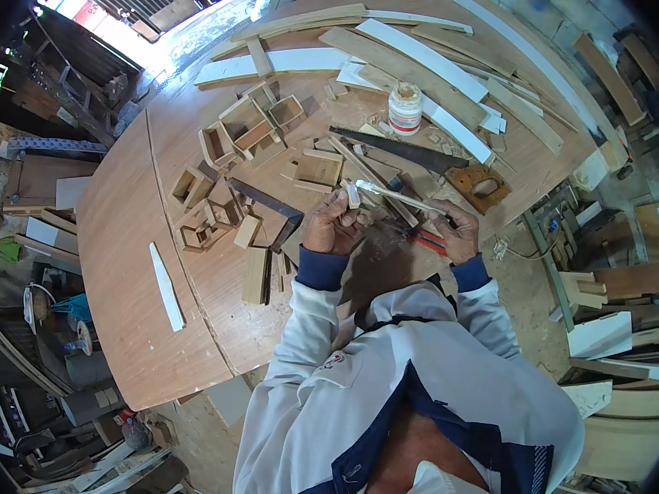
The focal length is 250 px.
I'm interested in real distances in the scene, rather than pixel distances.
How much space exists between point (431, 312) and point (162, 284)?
0.77 metres

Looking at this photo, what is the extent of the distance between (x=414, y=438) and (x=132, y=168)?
1233 mm

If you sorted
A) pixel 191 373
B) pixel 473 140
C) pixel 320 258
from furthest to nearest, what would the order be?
1. pixel 191 373
2. pixel 473 140
3. pixel 320 258

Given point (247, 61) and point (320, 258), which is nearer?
point (320, 258)

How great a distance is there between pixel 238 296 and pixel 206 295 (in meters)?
0.11

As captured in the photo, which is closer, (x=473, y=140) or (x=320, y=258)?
(x=320, y=258)

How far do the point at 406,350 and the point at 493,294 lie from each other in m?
0.21

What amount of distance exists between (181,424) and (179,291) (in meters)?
1.78

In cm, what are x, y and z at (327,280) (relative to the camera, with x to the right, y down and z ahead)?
(-0.3, 4.9, 37.1)

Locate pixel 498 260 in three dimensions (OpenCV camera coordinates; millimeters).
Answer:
(956, 69, 1207)

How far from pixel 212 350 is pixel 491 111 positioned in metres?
1.02

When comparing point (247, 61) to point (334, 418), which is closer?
point (334, 418)

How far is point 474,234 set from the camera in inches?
14.21

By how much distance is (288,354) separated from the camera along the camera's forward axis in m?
0.37

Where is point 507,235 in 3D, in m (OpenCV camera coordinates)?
(1.026, -0.078, 1.201)

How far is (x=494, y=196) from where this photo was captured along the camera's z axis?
50.5cm

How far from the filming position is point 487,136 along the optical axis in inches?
20.66

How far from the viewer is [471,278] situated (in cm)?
36.4

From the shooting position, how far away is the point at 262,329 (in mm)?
605

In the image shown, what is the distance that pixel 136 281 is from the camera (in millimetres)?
734

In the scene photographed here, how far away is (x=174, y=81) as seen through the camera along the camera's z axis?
0.82 metres

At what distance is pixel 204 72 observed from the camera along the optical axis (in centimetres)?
73.1

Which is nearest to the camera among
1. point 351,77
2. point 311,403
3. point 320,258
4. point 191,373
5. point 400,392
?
point 400,392
